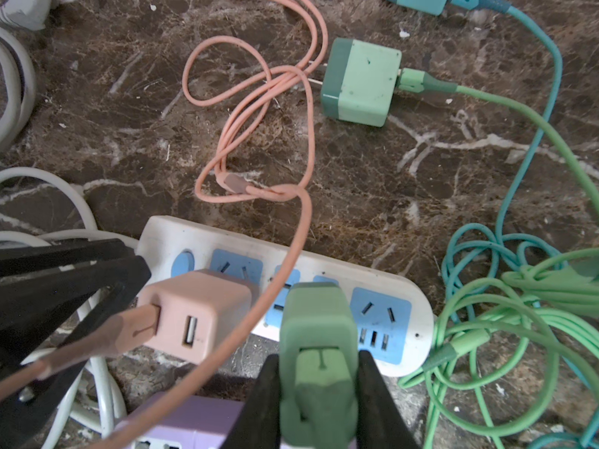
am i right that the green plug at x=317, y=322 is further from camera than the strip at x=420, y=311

no

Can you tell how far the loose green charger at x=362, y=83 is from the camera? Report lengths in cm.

about 15.3 cm

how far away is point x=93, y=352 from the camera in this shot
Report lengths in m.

about 0.091 m

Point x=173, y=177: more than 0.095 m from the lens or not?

yes

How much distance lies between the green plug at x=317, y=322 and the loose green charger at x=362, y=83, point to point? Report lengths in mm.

about 137 mm

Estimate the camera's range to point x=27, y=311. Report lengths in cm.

about 11.1 cm

